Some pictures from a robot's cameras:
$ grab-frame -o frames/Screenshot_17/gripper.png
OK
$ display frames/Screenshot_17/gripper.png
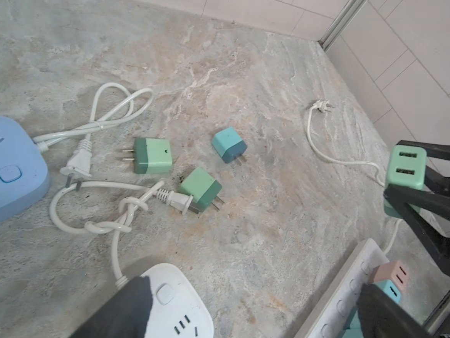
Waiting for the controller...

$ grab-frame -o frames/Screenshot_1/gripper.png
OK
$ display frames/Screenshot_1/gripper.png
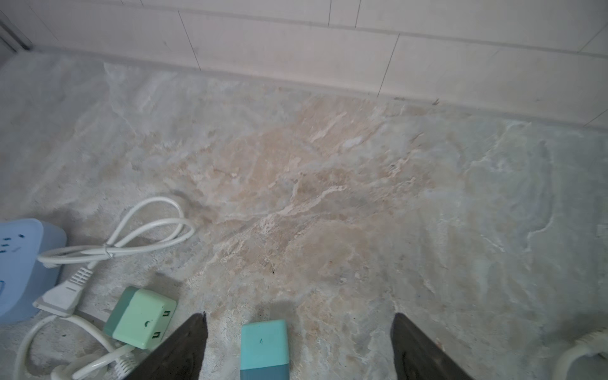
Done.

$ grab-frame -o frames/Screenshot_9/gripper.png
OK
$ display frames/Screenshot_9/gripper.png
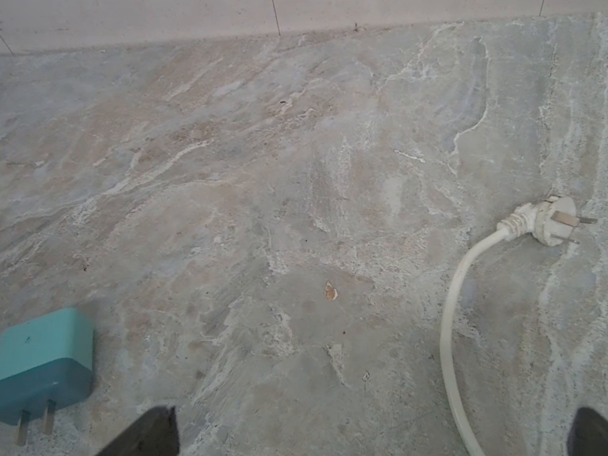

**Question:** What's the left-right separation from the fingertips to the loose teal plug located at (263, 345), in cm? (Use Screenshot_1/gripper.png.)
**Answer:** 2.4 to the left

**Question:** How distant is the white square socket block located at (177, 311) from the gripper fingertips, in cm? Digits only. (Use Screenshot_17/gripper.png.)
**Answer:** 21.4

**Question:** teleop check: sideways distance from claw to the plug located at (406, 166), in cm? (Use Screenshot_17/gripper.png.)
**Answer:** 12.4 to the right

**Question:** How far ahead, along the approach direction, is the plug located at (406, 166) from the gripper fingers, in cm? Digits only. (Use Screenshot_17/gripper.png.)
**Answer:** 11.3

